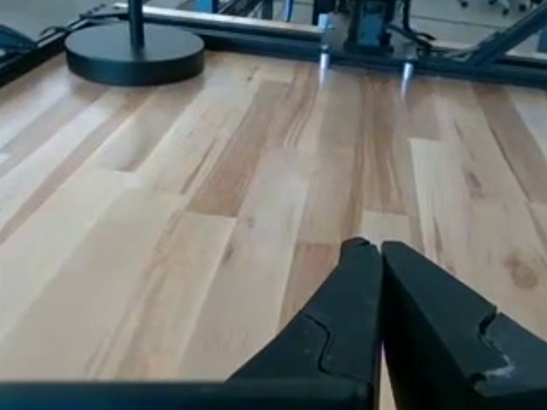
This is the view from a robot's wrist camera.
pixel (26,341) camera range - 30.5 centimetres
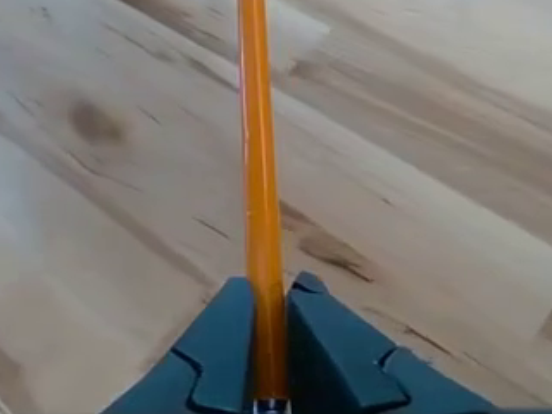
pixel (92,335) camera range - 21.3 centimetres
